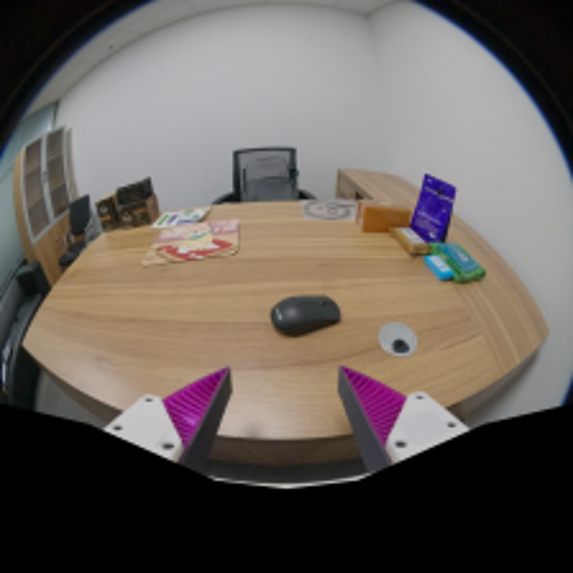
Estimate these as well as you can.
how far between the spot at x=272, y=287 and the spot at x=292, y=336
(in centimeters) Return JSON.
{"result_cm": 11.6}

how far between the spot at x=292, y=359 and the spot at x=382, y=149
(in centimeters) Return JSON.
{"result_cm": 197.0}

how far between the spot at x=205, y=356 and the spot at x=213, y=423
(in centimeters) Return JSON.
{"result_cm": 21.1}

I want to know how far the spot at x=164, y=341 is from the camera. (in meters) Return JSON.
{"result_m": 0.311}

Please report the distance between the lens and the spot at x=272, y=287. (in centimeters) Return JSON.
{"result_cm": 41.2}

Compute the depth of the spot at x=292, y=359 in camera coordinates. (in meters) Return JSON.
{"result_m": 0.297}

